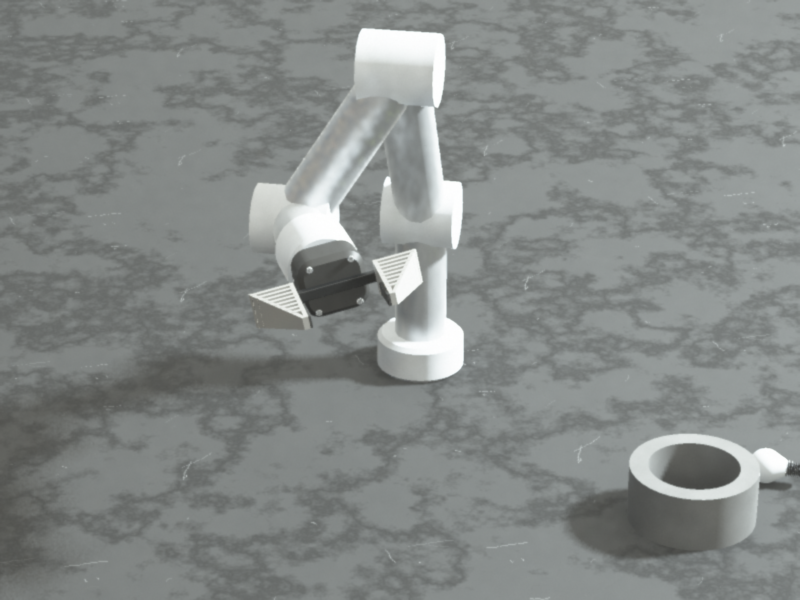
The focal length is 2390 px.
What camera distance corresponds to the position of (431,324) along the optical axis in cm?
218.1

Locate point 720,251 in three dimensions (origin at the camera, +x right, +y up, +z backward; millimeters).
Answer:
(328, 50, -2446)

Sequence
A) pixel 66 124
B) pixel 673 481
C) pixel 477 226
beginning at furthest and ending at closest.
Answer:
pixel 66 124, pixel 477 226, pixel 673 481

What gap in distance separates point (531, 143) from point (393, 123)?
29.01 inches

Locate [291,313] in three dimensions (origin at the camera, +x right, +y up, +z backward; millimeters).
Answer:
(-83, -10, -1831)

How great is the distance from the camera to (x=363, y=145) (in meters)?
1.98

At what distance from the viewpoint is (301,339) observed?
226.7 cm

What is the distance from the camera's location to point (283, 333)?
2.28 m

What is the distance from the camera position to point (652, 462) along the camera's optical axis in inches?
78.13

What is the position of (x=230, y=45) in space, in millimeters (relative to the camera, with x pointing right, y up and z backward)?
(-211, 317, -2979)

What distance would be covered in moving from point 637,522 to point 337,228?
344 millimetres

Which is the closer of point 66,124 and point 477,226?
point 477,226

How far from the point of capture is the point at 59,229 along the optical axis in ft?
8.16

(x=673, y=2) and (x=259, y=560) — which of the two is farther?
(x=673, y=2)

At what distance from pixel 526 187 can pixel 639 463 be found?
676 mm

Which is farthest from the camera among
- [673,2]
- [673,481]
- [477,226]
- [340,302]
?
[673,2]

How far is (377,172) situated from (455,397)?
0.52 metres

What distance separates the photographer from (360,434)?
2104 millimetres

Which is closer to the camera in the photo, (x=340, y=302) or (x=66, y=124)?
(x=340, y=302)

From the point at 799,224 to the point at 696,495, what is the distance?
0.66m

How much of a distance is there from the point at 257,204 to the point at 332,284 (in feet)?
0.54

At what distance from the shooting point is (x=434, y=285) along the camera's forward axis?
7.103 ft

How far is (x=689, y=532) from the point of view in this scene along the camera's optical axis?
6.330 ft
